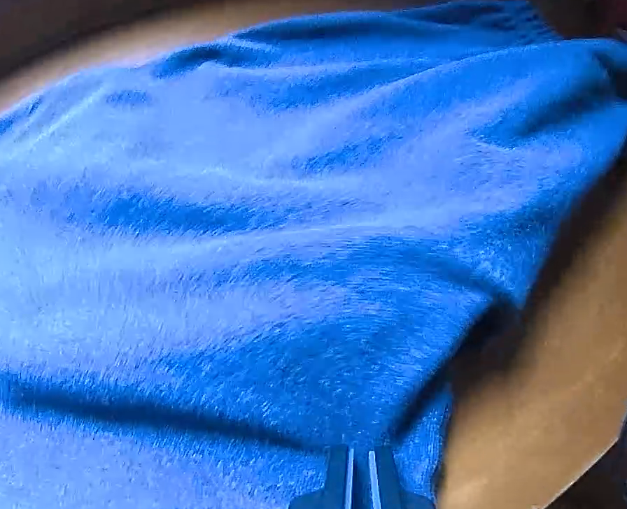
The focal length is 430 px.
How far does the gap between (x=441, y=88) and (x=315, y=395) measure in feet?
0.455

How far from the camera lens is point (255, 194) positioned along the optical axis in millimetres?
145

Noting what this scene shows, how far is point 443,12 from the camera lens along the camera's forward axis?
241 mm

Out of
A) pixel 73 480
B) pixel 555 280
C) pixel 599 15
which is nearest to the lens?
pixel 73 480

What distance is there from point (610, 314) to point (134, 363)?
0.537 ft

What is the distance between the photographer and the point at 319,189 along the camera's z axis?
5.76 inches

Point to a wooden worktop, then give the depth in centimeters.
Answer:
[615, 314], 13.3 centimeters

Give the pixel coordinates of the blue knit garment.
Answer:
(202, 259)

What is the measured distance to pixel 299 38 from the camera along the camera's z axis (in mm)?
209

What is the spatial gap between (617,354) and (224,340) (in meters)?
0.134

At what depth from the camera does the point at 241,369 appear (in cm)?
11.2

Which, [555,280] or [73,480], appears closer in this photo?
[73,480]

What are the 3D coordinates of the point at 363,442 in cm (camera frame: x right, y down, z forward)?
(1.3, 5.1, 10.9)

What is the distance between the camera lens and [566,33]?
11.21 inches

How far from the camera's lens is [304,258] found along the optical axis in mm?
125

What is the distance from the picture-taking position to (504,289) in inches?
4.65

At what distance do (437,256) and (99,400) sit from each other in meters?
0.107

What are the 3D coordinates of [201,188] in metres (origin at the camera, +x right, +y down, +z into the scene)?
(-0.039, -0.024, 0.146)

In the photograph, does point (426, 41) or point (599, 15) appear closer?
point (426, 41)
